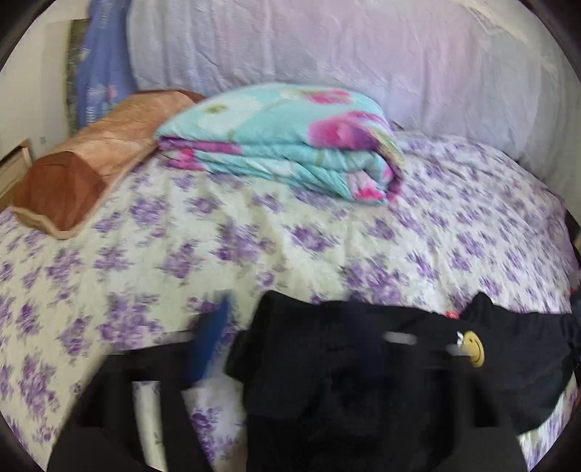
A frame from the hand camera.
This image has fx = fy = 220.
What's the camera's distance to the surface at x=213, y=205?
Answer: About 28.5 centimeters.
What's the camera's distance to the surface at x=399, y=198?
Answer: About 35.9 centimeters.
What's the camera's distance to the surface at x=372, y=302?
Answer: About 20.5 centimeters.
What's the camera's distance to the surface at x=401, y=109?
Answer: About 54.4 centimeters.
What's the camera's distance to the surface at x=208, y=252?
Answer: About 22.8 centimeters.
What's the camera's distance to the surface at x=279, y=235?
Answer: About 25.6 centimeters.
